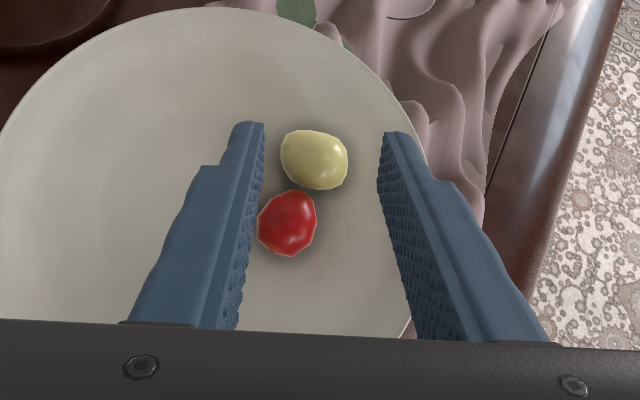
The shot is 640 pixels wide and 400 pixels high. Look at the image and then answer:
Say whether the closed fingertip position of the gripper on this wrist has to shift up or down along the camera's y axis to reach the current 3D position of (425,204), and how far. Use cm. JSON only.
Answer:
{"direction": "down", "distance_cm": 1.8}

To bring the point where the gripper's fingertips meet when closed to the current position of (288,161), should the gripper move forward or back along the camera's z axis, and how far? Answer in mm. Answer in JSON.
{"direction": "forward", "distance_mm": 32}

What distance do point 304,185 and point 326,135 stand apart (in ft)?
0.08

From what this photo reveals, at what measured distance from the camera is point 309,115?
0.881 feet

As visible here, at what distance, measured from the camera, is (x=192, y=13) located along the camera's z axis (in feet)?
0.86

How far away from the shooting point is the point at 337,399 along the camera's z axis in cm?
6.8

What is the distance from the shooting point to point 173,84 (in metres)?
0.26

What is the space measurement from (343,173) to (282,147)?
0.03m

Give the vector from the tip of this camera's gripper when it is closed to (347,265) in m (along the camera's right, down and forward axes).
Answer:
(0.012, 0.048, 0.044)

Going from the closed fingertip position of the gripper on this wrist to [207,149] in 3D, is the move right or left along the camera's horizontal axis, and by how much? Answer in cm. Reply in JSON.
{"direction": "left", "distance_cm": 5.5}

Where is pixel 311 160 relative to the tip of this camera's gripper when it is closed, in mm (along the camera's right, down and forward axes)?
(-4, 0, 26)

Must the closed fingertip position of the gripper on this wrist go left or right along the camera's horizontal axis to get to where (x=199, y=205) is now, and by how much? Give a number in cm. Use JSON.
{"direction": "left", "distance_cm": 3.1}

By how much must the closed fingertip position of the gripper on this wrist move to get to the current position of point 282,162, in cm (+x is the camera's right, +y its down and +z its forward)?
(-1.8, 0.0, 3.9)

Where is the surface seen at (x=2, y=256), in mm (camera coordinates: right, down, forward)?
(-133, 24, 226)

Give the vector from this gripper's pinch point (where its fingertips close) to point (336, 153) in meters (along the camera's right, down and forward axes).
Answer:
(0.006, -0.003, 0.029)

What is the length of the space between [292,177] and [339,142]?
2.7 centimetres

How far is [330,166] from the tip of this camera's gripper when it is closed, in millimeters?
28

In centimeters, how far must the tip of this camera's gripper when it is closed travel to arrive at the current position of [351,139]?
6.2

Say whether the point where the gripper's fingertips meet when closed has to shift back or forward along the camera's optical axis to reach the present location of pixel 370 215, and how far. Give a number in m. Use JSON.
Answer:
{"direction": "forward", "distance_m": 0.050}

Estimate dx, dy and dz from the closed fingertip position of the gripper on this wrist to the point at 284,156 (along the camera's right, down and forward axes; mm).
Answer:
(-17, -3, 34)
